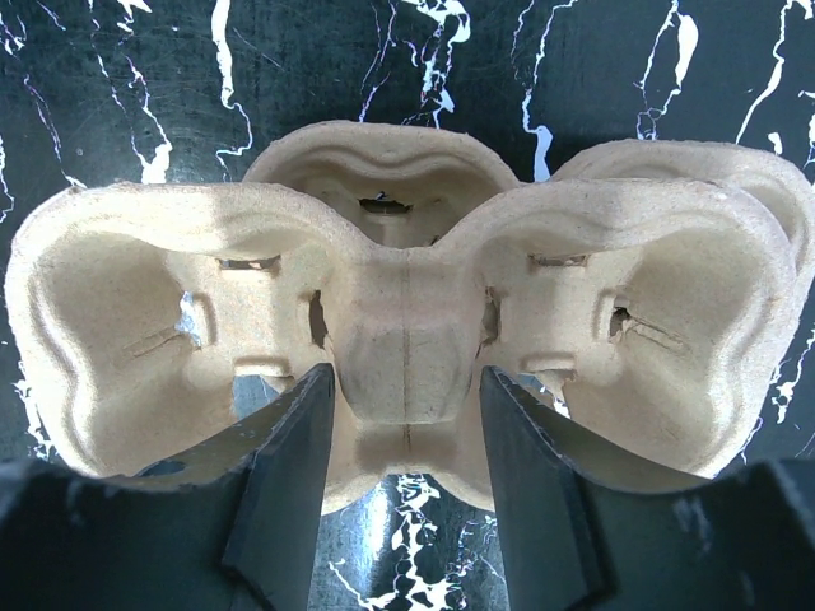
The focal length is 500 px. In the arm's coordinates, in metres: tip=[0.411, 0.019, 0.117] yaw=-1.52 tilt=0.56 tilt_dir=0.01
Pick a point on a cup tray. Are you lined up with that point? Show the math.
Cup tray: at (153, 293)
Where the gripper would land: (406, 375)
Offset right in the image ≈ -0.080 m
Offset up in the image ≈ 0.022 m
Image right, in the arm's axes = (cos(yaw), sin(yaw)) = (cos(-1.52), sin(-1.52)) = (0.051, -0.999)
Image up, in the arm's axes = (-sin(yaw), cos(yaw)) = (0.999, 0.051)
Move = offset right × image right + offset up × image up = -0.080 × (0.051, -0.999) + 0.022 × (0.999, 0.051) = (0.018, 0.081) m
Goal = tip + move = (0.411, 0.019) + (0.018, 0.081) = (0.429, 0.100) m
Distance to move = √(0.018² + 0.081²) = 0.083 m
Lined up (within 0.02 m)? 0.083 ≥ 0.02, so no
